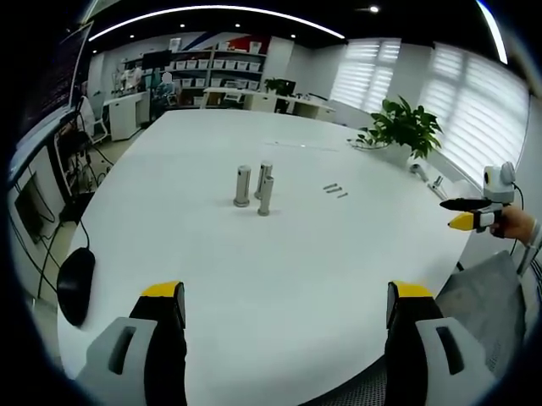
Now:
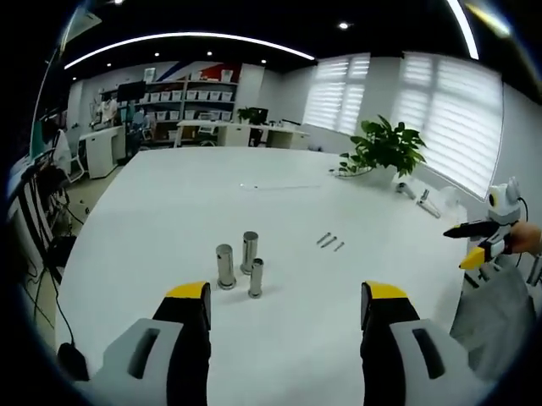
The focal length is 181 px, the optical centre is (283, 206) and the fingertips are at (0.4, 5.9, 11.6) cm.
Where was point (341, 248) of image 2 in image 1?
[345, 197]
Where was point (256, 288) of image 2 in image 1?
[264, 206]
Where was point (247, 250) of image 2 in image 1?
[262, 176]
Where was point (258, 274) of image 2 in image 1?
[267, 193]
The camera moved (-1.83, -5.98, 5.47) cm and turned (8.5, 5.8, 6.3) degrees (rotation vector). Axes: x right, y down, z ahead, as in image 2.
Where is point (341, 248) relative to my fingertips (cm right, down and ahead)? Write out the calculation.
In image 1: (345, 197)
Lens distortion: too large to triangulate
Estimated depth ≈ 33.9 cm
Right of the camera ≈ 11.6 cm
Down from the camera ≈ 8.3 cm
Offset = (right, down, depth) - fingertips = (11.6, 8.3, 33.9) - (0.4, 5.9, 11.6) = (11.2, 2.4, 22.3) cm
Between the fingers? no
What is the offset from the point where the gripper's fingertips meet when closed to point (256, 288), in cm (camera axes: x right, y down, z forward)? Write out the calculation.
In image 1: (264, 206)
Lens distortion: too large to triangulate
Estimated depth ≈ 20.7 cm
Right of the camera ≈ -3.4 cm
Down from the camera ≈ 10.1 cm
Offset = (right, down, depth) - fingertips = (-3.4, 10.1, 20.7) - (0.4, 5.9, 11.6) = (-3.8, 4.2, 9.1) cm
Between the fingers? no
